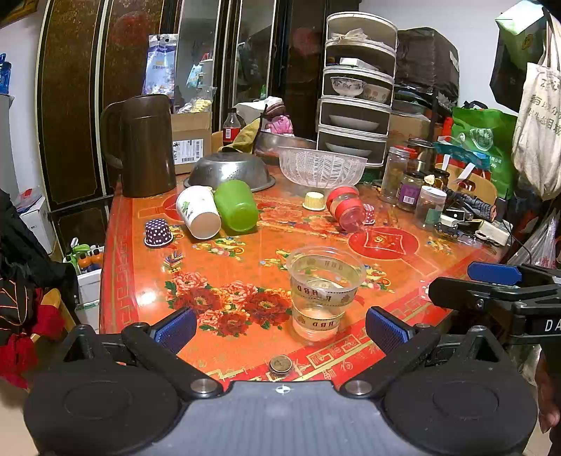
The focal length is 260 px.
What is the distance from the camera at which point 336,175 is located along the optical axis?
1.951ft

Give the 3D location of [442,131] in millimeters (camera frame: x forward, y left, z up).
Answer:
(1032, -816, 592)

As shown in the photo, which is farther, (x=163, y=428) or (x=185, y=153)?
(x=185, y=153)

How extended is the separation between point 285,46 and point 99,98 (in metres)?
1.01

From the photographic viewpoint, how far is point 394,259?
16.38 inches

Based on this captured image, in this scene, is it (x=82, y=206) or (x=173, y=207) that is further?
(x=82, y=206)

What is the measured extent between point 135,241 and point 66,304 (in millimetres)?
788

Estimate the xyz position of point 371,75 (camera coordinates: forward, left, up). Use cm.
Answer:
(61.9, -27.3, 51.7)

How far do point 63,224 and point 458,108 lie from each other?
2.00 metres

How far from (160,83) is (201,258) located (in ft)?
3.32

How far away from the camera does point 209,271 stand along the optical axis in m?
0.35

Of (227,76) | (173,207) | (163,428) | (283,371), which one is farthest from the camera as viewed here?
(227,76)

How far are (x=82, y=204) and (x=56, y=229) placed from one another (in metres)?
0.20

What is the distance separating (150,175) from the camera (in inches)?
23.06

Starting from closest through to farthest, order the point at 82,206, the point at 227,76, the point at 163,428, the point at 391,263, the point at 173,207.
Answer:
1. the point at 163,428
2. the point at 391,263
3. the point at 173,207
4. the point at 82,206
5. the point at 227,76

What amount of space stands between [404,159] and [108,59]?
49.86 inches

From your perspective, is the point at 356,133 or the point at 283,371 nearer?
the point at 283,371

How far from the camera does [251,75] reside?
1203 millimetres

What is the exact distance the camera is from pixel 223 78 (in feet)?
3.69

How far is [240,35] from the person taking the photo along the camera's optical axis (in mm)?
1021

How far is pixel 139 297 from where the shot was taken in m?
0.29

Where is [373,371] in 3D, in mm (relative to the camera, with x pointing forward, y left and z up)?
(66, -27, -35)

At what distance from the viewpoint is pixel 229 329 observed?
269 mm
